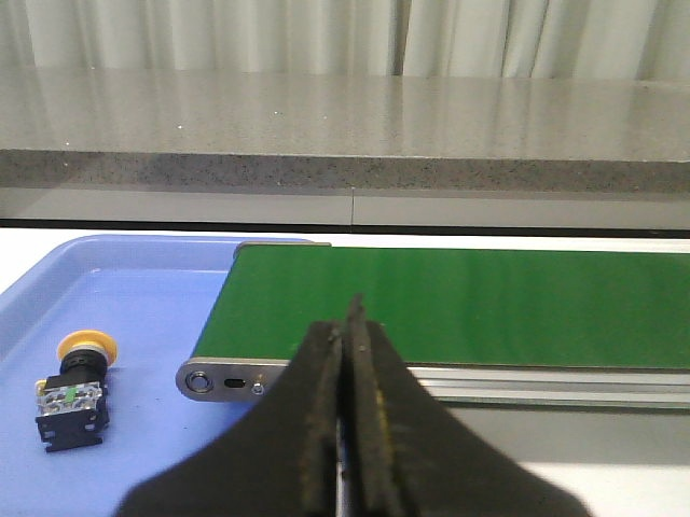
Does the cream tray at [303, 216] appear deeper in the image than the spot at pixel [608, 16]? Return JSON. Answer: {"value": null}
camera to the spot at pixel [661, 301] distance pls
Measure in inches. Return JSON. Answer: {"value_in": 14.5}
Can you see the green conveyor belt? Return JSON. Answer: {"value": true}
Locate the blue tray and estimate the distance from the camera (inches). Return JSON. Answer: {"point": [130, 312], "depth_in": 18.2}
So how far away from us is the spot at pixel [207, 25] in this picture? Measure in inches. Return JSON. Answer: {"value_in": 43.0}
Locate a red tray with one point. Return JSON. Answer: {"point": null}
